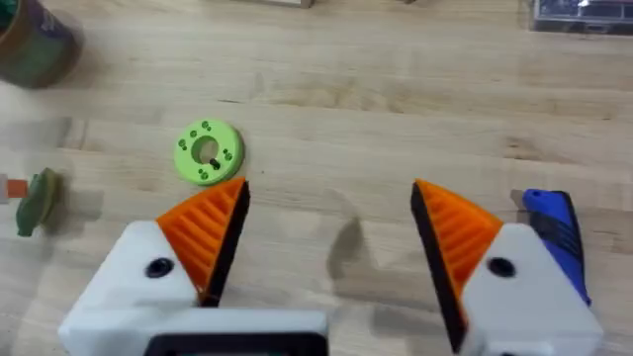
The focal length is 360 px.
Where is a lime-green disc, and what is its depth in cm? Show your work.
Location: (205, 173)
Endpoints: (174, 152), (243, 152)
Size in the image = 243 - 174 = 69 px
Actual size ≈ 9.1 cm
Depth = focal length * actual size / size in the image = 360 * 9.1 / 69 = 47.5 cm
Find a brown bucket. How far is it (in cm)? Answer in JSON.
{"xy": [38, 41], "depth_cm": 49.7}
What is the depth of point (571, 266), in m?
0.34
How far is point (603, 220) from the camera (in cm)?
38.2
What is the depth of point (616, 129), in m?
0.40
